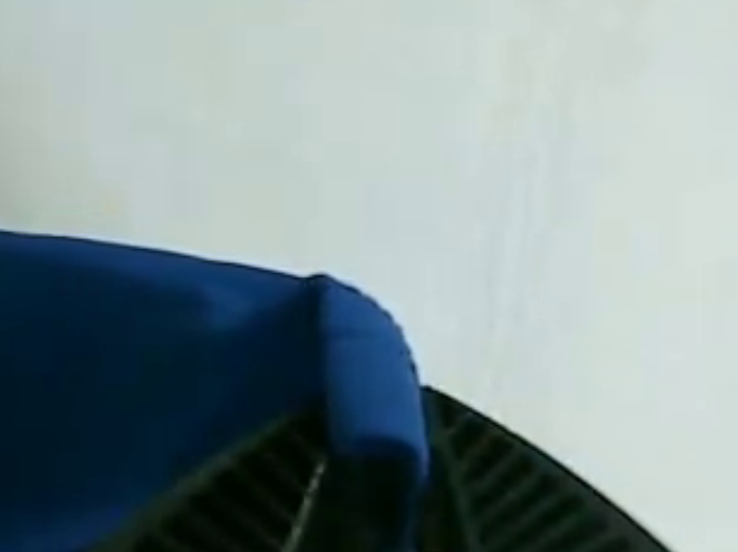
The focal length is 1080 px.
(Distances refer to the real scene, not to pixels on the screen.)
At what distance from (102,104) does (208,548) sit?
20.7 centimetres

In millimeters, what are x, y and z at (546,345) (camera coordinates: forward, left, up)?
(297, -49, -19)

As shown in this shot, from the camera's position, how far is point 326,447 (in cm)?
12.3

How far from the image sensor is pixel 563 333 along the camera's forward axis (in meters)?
0.299

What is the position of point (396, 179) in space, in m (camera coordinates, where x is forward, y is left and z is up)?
(0.302, -0.008, 0.027)

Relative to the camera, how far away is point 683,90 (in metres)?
0.330

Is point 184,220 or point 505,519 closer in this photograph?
point 505,519

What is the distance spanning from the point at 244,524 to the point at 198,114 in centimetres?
20.2

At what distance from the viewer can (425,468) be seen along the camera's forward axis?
12.5cm

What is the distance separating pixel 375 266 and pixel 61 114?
0.294 ft

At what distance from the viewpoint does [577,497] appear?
0.110m

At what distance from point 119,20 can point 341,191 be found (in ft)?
0.245

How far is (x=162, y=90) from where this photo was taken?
295 mm

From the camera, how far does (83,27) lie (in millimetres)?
296

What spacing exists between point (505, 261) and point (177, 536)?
0.206 metres

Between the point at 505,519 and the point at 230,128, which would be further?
the point at 230,128

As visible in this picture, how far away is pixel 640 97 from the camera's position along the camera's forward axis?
0.326m

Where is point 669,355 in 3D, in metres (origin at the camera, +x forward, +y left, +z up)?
(0.303, -0.085, -0.023)

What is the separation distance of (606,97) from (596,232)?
0.144 ft

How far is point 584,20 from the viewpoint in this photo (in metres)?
0.329

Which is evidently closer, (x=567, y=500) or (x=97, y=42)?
(x=567, y=500)
